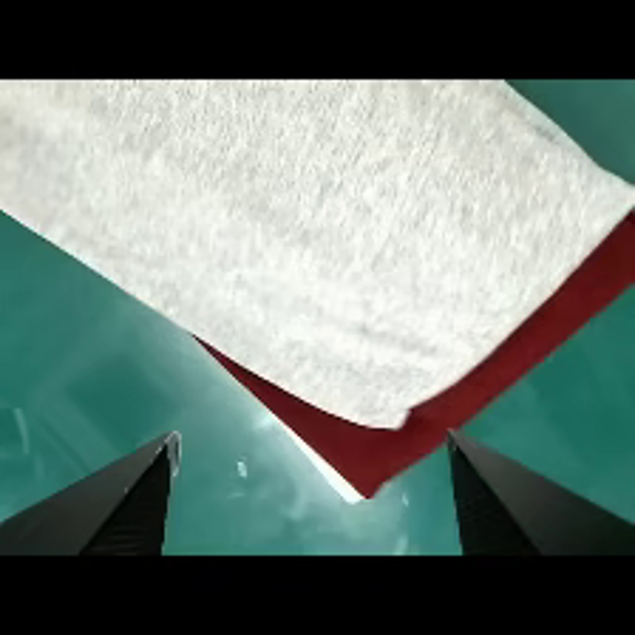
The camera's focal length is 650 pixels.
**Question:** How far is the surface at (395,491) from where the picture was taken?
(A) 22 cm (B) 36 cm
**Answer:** (B)

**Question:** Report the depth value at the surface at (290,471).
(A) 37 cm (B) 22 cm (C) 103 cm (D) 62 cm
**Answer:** (A)

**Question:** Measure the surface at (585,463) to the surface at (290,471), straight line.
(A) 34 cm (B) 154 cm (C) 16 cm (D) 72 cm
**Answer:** (C)

